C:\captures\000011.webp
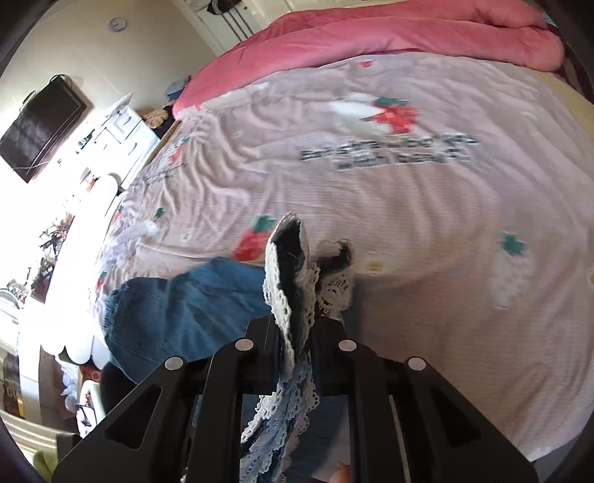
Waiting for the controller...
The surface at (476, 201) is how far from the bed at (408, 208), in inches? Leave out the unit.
3

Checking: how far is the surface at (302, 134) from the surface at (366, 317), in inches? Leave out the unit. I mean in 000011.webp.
12

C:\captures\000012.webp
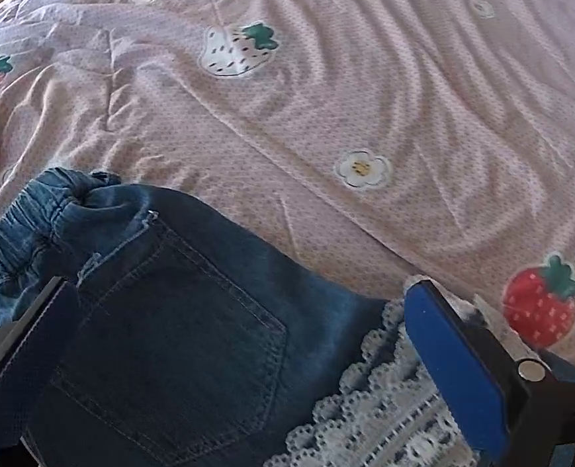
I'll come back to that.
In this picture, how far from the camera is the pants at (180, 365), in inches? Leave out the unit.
8

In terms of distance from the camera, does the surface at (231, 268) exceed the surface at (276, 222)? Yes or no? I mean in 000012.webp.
no

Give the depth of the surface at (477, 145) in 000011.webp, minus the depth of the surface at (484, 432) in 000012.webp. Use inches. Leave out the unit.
5

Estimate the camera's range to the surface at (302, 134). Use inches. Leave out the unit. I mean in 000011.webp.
14

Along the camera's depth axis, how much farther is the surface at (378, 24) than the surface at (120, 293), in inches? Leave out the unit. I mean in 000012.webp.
6

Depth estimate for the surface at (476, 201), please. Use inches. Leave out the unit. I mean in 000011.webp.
7

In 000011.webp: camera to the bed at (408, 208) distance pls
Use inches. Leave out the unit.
8

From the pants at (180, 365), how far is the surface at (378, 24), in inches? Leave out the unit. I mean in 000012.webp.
12

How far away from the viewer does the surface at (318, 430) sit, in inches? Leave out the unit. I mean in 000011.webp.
6

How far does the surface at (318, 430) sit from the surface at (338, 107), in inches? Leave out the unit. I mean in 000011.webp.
17

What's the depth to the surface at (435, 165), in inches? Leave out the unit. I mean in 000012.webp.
10

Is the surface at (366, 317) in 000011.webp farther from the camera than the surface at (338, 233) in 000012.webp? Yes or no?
no

